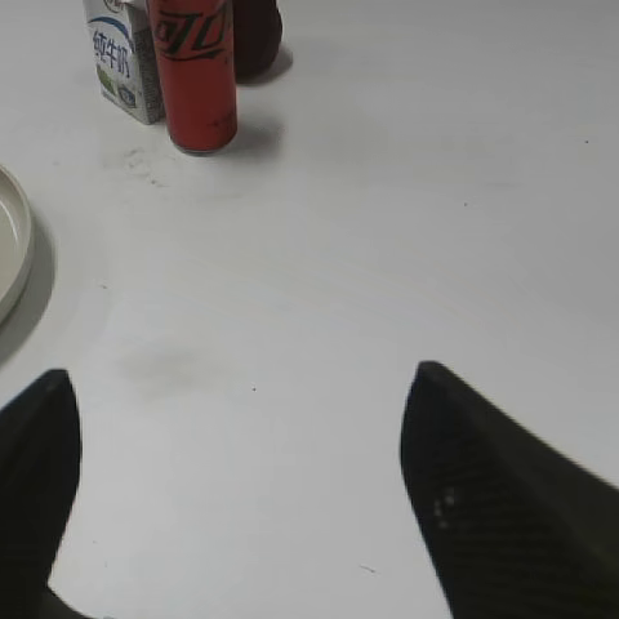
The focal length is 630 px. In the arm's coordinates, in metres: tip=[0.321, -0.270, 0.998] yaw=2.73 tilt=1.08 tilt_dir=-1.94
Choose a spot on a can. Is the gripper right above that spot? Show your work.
Can: at (191, 29)
Spot straight below the gripper: below the picture
Error right in the picture ≈ -0.036 m
Error up in the picture ≈ 0.329 m
Picture right, in the arm's axes = (cos(yaw), sin(yaw)) = (cos(2.73), sin(2.73)) = (-0.916, 0.400)
Picture up, in the arm's axes = (-sin(yaw), cos(yaw)) = (-0.400, -0.916)
Move = error right × picture right + error up × picture up = -0.036 × (-0.916, 0.400) + 0.329 × (-0.400, -0.916) = (-0.099, -0.316) m
Goal = tip + move = (0.321, -0.270) + (-0.099, -0.316) = (0.222, -0.586) m
Distance to move = √((-0.099)² + (-0.316)²) = 0.331 m
Lined up (within 0.02 m)? 0.331 ≥ 0.02, so no
